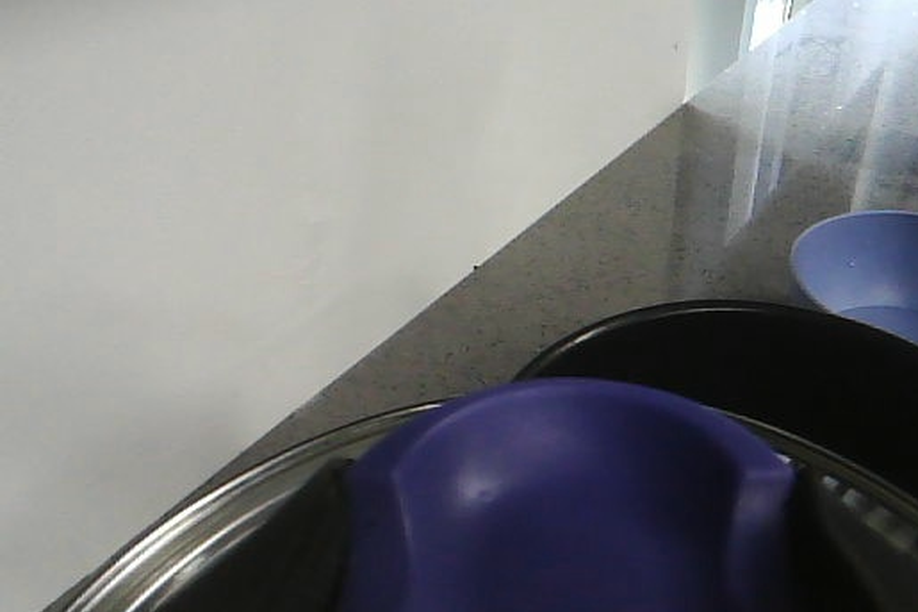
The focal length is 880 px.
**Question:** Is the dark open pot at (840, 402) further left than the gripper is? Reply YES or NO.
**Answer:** NO

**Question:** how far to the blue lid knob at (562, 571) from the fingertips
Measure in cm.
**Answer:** The blue lid knob at (562, 571) lies roughly 1.9cm from the fingertips.

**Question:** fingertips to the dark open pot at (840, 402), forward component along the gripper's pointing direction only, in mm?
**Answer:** The remaining forward travel before the fingers are even with the dark open pot at (840, 402) is 196mm.

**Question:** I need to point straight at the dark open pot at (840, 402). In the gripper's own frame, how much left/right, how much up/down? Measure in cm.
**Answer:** The sideways and vertical offset from the gripper's axis to the dark open pot at (840, 402) is 10.5cm to the right and 8.9cm down.

